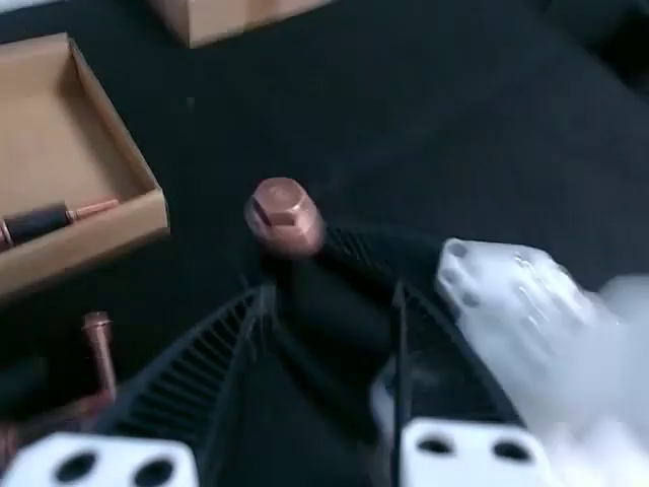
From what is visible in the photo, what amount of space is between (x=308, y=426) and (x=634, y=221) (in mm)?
357

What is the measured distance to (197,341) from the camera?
10.6 cm

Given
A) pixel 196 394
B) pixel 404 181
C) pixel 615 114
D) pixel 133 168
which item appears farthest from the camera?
pixel 615 114

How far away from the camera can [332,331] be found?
147mm

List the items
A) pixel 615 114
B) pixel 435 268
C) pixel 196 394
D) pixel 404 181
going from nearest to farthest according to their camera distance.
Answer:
pixel 196 394 < pixel 435 268 < pixel 404 181 < pixel 615 114

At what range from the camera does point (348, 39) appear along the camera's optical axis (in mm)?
465

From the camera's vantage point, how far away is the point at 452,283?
145mm

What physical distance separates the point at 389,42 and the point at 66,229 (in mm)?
363

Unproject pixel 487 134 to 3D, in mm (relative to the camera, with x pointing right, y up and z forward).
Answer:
(166, 97, 442)

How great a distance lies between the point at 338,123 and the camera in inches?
16.04

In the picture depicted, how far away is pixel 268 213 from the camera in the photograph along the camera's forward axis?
0.485 feet

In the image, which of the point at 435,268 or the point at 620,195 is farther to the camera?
the point at 620,195

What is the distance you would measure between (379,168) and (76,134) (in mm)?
236

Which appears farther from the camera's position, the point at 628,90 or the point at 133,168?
the point at 628,90

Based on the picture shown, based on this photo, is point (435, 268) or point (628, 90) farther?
point (628, 90)

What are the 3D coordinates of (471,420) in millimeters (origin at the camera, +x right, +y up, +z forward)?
(29, -34, 85)

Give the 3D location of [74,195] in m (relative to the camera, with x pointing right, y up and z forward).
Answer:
(-0.162, 0.027, 0.313)

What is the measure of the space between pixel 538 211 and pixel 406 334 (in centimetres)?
35.1

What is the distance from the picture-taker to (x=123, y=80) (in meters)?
0.375

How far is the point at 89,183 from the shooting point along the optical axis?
319 mm

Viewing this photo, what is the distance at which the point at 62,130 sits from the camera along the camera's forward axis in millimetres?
333

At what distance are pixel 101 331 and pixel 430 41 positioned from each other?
424mm

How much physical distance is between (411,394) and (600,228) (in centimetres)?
40.3
